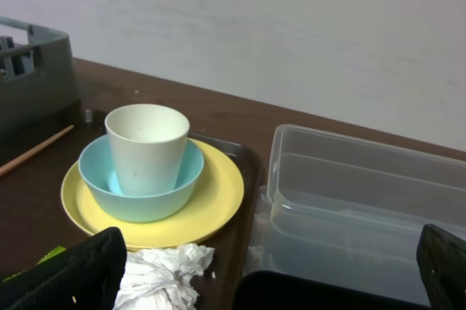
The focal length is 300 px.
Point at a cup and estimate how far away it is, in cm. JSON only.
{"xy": [146, 127], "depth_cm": 30.5}
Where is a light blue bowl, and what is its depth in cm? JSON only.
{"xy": [146, 208], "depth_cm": 27.6}
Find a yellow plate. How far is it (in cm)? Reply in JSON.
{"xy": [193, 223], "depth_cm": 29.4}
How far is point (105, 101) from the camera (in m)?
0.490
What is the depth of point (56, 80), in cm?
42.2
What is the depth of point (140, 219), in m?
0.284
